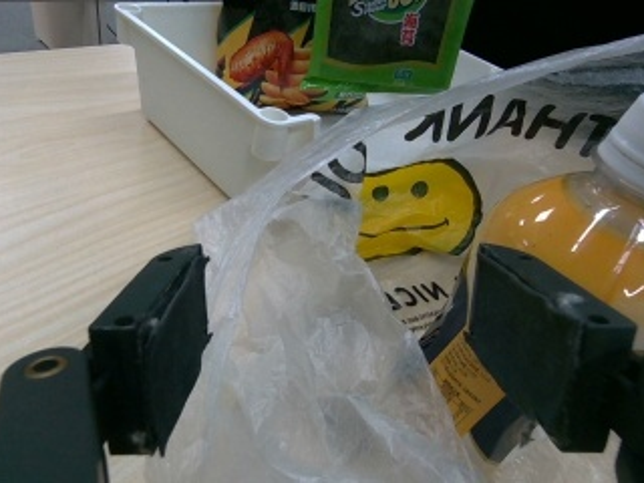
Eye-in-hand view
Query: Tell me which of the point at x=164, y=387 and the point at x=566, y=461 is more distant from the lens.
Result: The point at x=566, y=461.
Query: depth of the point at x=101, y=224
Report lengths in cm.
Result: 25.9 cm.
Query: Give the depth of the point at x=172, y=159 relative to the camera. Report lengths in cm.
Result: 32.3 cm.
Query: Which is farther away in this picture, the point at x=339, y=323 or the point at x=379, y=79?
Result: The point at x=379, y=79.
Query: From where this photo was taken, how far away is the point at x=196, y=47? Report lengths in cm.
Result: 36.6 cm.
